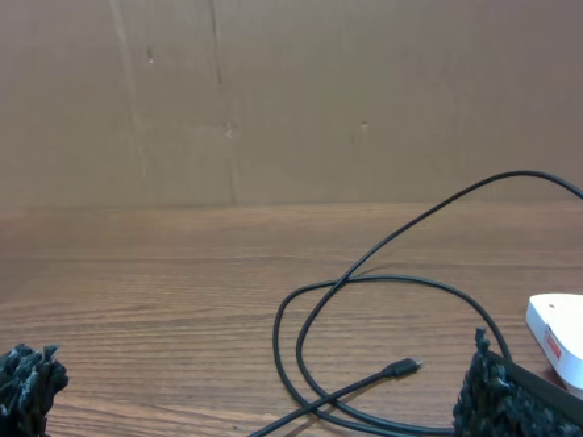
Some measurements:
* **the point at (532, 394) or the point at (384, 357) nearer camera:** point at (532, 394)
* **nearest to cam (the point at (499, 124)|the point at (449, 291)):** point at (449, 291)
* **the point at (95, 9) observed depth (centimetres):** 56.5
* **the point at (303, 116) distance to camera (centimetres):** 59.3
